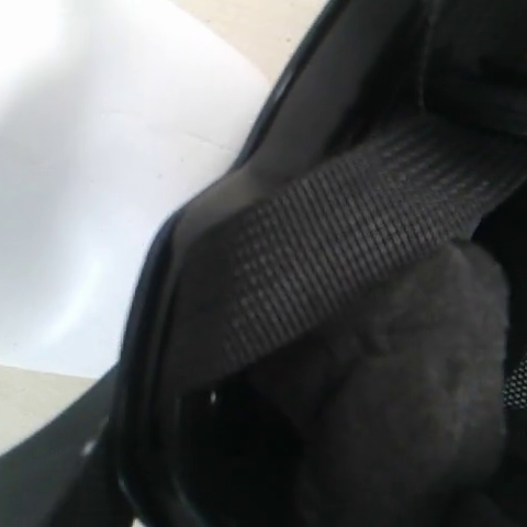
| Up/down to aim the jaws at the woven chin strap seen at (355, 219) (camera frame) | up |
| the woven chin strap seen at (355, 219) L/R of the fingertips | right |
